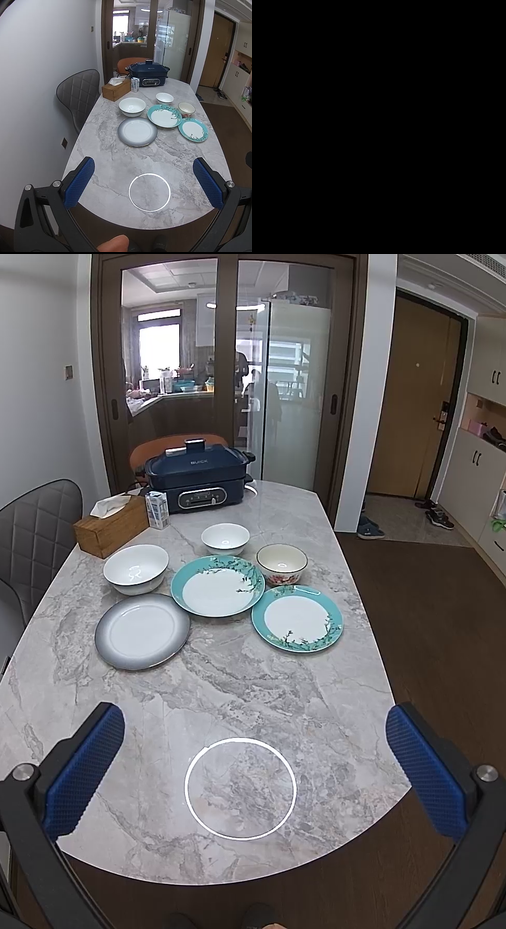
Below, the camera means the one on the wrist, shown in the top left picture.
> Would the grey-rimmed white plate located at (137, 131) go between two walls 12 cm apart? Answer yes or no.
no
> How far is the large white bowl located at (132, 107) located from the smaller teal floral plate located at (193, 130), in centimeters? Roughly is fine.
42 cm
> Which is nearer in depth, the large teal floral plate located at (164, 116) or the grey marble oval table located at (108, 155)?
the grey marble oval table
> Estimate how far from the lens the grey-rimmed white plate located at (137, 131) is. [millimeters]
656 mm
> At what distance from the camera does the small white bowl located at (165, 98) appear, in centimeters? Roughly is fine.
83 cm
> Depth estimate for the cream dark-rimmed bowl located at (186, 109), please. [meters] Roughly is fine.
0.76 m
